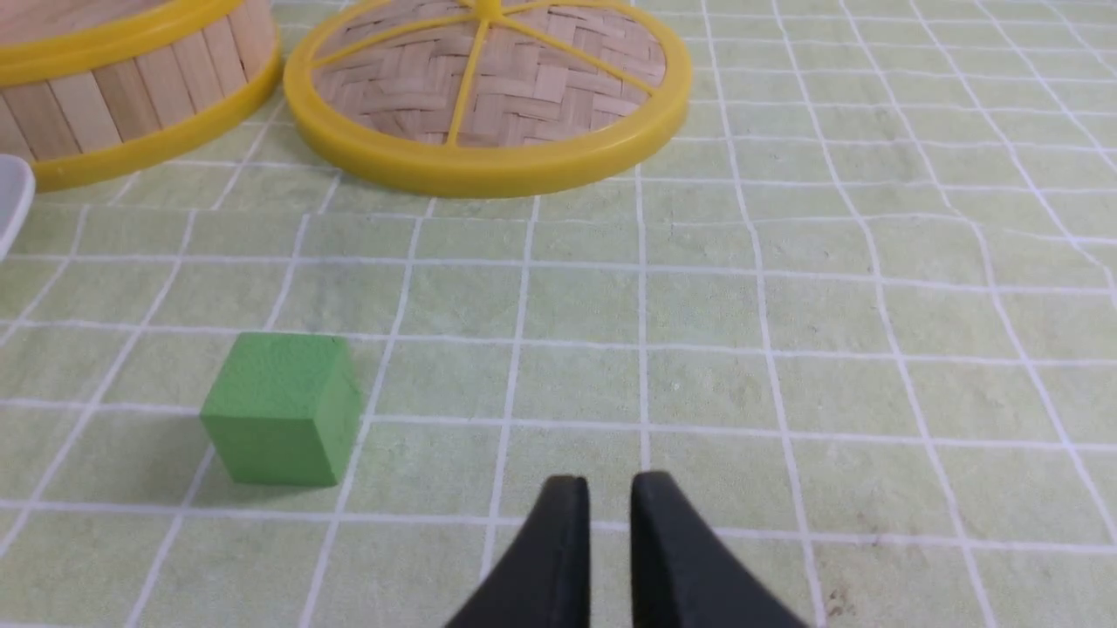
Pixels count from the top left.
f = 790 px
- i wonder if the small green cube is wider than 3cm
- yep
